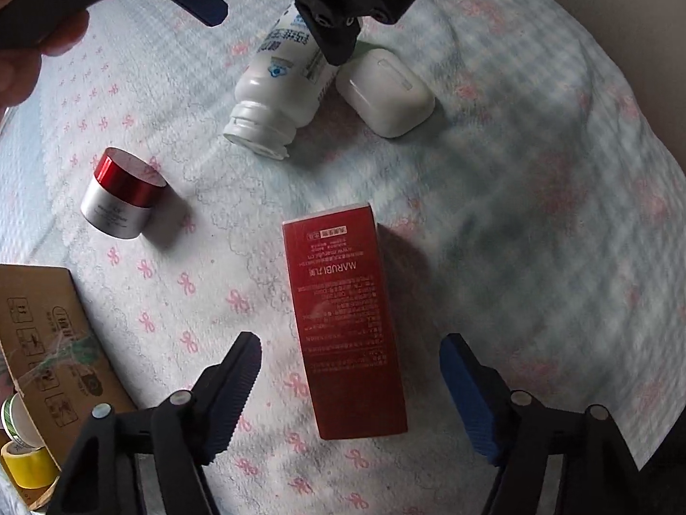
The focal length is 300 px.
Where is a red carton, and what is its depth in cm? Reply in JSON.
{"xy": [348, 337], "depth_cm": 12.1}
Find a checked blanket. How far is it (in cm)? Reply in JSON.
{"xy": [541, 173], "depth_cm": 14.5}
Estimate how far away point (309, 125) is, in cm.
16.5
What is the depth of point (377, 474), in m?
0.148
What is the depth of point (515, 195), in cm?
14.7
